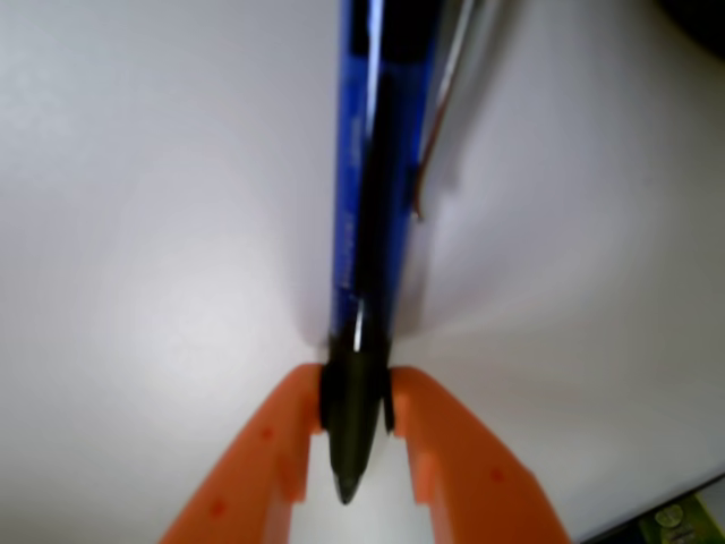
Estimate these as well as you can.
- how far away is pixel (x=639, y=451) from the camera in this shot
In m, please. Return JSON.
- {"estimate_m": 0.116}
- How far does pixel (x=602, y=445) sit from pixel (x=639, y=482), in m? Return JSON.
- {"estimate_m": 0.025}
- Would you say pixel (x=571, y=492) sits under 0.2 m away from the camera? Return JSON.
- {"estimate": true}
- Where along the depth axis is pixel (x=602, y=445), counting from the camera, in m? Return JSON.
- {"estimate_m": 0.116}
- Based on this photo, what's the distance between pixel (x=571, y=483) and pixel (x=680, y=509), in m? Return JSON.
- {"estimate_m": 0.040}
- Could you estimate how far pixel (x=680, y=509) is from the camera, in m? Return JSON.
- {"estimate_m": 0.126}
